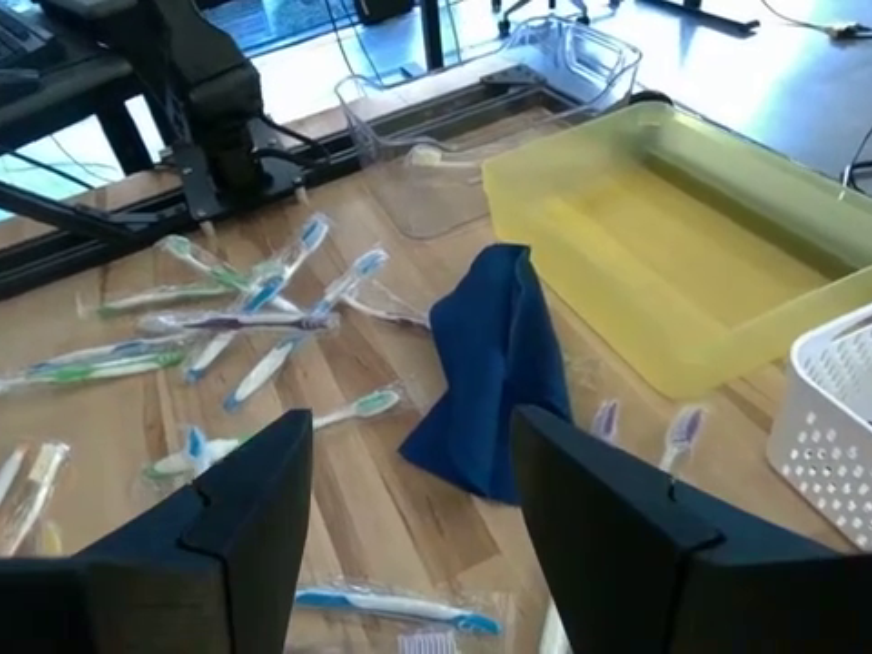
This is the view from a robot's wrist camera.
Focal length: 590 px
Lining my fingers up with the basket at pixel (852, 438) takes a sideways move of 212 millimeters to the right.
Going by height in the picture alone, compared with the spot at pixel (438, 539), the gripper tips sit higher.
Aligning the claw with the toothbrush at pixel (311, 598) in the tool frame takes 41 millimeters to the left and 200 millimeters down.
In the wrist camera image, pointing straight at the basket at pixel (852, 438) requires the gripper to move down.
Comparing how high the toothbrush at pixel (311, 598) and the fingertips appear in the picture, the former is lower.
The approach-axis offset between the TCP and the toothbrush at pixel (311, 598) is 156 millimeters.
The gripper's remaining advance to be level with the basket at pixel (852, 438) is 137 millimeters.
